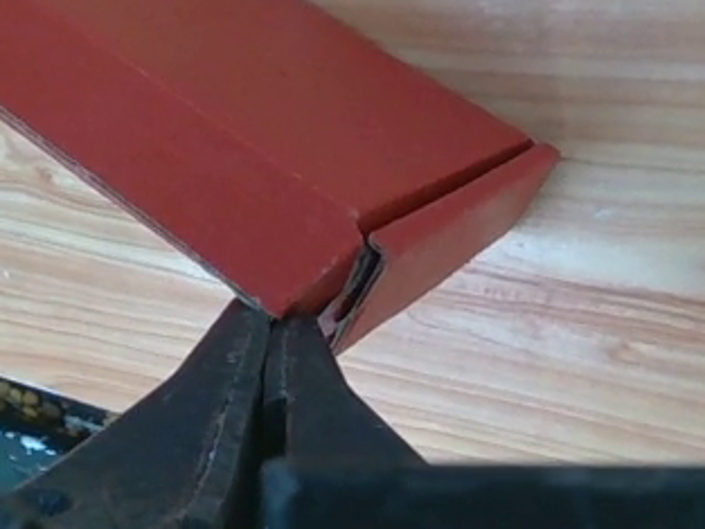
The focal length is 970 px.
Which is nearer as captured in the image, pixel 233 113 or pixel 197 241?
pixel 197 241

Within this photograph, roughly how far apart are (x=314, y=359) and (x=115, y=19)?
0.096 meters

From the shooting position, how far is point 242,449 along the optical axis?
0.087 metres

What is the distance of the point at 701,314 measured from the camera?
0.214 metres

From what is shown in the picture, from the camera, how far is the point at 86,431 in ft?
1.070

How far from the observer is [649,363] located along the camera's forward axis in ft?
0.728

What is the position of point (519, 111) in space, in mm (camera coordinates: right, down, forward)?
(38, -35, 219)

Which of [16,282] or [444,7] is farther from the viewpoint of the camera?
[16,282]

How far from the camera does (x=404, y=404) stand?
0.255m

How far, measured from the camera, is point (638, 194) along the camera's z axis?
212mm

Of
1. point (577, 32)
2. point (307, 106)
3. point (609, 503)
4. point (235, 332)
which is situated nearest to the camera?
point (609, 503)

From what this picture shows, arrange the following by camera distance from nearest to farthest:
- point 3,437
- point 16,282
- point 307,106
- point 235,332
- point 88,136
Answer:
point 235,332
point 88,136
point 307,106
point 16,282
point 3,437

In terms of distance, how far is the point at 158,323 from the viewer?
0.944 ft

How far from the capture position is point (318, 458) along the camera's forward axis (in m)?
0.085

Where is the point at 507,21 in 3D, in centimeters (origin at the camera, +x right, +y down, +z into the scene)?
(3.5, -5.5, 21.5)

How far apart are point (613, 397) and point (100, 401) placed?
16.3cm

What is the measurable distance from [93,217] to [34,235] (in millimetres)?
27

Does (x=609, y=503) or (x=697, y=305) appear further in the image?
(x=697, y=305)

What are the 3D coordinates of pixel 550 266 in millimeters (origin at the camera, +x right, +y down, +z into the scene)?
(46, 0, 226)

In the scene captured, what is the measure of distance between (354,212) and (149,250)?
0.143m

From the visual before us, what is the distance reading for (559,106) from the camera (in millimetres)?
215

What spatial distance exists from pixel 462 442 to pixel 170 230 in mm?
130

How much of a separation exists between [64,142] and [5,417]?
21.7 cm
